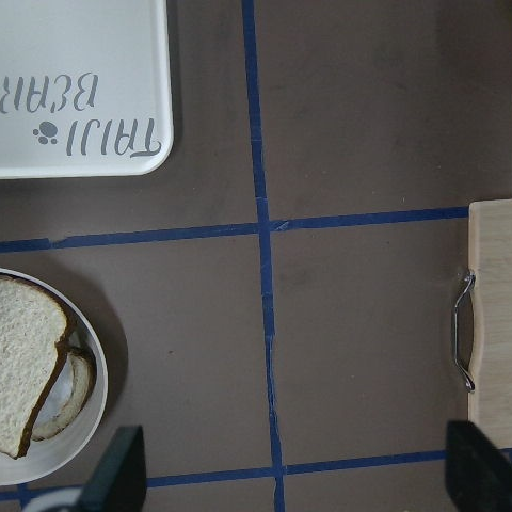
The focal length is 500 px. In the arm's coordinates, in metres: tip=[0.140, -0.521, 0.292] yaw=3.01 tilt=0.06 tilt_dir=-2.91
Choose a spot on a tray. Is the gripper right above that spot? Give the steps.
Tray: at (31, 90)
Going straight down, the gripper lands at: (251, 290)
Offset right in the picture ~ -0.181 m
Offset up in the picture ~ 0.178 m
Picture right, in the arm's axes = (cos(yaw), sin(yaw)) = (cos(3.01), sin(3.01)) = (-0.991, 0.131)
Picture up, in the arm's axes = (-sin(yaw), cos(yaw)) = (-0.131, -0.991)
Move = offset right * picture right + offset up * picture up = -0.181 * (-0.991, 0.131) + 0.178 * (-0.131, -0.991) = (0.156, -0.200) m
Target = tip + move = (0.140, -0.521) + (0.156, -0.200) = (0.296, -0.721) m
Length of the move = sqrt(0.156**2 + (-0.200)**2) = 0.254 m
Lined up (within 0.02 m)? 0.254 >= 0.02, so no
